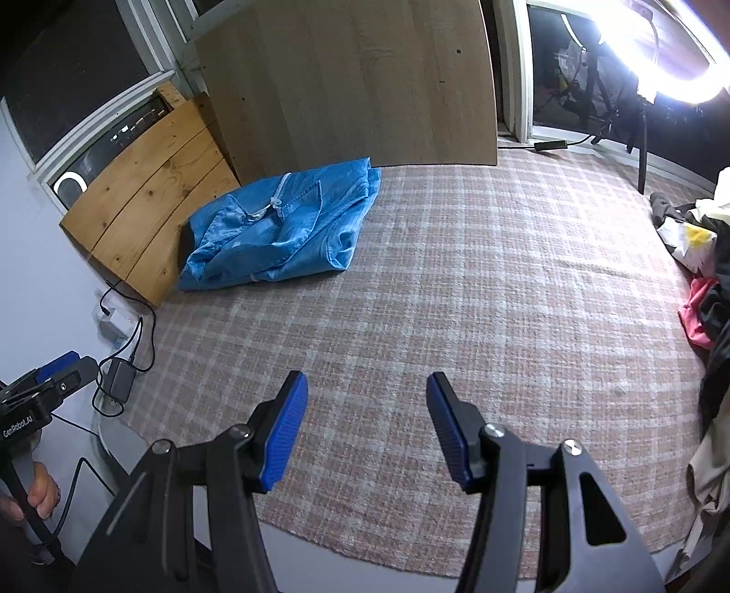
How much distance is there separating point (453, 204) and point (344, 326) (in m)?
0.243

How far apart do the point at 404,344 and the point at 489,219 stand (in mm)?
218

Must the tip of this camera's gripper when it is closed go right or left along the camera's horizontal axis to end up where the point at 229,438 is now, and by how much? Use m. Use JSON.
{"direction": "left", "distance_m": 0.042}

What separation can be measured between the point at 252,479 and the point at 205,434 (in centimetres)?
29.5

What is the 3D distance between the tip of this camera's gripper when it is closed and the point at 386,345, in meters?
0.162

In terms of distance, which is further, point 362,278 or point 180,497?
point 362,278

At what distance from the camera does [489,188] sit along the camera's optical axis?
39.2 centimetres

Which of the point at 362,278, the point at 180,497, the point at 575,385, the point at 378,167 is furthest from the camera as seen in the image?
the point at 378,167

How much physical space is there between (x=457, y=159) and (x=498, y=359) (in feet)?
1.226

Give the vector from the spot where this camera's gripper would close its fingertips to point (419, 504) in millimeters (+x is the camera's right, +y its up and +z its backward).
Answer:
(45, -136, -65)

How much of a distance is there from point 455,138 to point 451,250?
24.3 cm

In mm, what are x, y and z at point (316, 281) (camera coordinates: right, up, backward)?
(-64, 30, -363)

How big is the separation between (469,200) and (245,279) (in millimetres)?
353

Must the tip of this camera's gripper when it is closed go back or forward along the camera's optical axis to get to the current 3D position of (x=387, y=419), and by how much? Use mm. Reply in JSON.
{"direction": "forward", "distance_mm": 117}

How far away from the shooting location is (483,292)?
295 mm

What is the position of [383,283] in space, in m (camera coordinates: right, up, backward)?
(0.021, 0.025, -0.335)

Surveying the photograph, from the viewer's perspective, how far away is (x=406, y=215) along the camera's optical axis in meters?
0.392

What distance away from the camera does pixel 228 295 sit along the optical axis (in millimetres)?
396

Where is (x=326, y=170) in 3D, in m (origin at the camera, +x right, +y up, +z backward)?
(-0.067, 0.226, -0.434)

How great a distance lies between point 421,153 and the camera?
45.6 centimetres

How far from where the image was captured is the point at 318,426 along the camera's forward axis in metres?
0.257

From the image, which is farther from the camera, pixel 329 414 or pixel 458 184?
pixel 458 184

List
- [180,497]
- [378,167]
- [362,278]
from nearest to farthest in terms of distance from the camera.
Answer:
[180,497]
[362,278]
[378,167]

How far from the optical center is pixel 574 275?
27.3cm

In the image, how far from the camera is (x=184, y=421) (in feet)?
0.962

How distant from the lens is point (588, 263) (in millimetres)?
275

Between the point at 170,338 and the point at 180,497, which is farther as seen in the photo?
the point at 170,338
